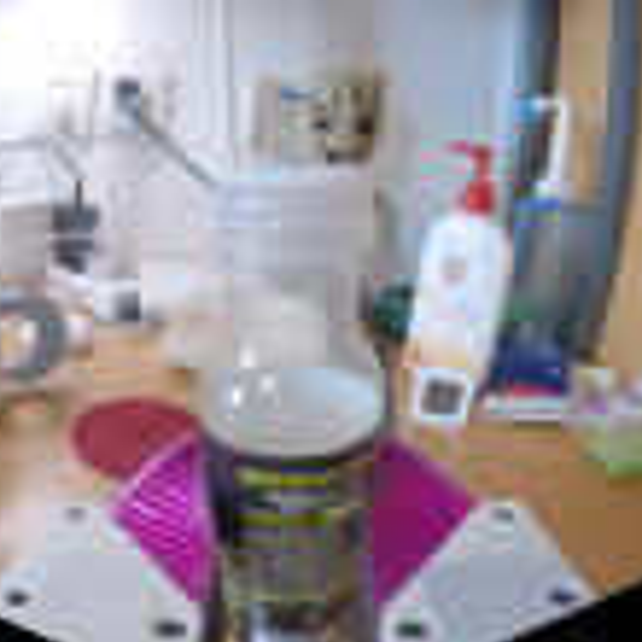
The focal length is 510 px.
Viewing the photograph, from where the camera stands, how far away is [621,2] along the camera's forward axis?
34.2 cm

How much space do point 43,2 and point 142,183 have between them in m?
0.270

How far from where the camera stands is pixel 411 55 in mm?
547

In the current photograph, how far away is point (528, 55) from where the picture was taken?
514 millimetres

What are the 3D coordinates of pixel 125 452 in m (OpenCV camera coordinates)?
(-0.116, 0.085, 0.290)

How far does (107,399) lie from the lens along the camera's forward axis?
34.0cm

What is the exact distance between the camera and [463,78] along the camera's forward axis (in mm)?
565

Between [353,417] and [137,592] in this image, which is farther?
[353,417]

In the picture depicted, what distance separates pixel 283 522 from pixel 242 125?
51.9cm

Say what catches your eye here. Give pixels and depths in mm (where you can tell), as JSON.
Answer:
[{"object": "clear plastic bottle", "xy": [294, 452]}, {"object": "green sponge", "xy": [639, 452], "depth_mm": 307}, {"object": "dark red coaster", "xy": [131, 434], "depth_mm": 306}, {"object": "white pump bottle", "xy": [469, 294], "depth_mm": 384}]

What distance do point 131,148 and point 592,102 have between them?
52.9 centimetres

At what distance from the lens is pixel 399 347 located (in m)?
0.503

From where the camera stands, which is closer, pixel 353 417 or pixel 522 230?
pixel 353 417

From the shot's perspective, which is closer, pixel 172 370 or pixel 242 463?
pixel 242 463

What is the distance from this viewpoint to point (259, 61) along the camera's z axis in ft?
1.735

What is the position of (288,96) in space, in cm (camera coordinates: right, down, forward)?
(-3.2, -23.5, 50.1)

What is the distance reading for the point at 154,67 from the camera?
0.515m

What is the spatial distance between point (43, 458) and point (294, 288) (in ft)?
0.809
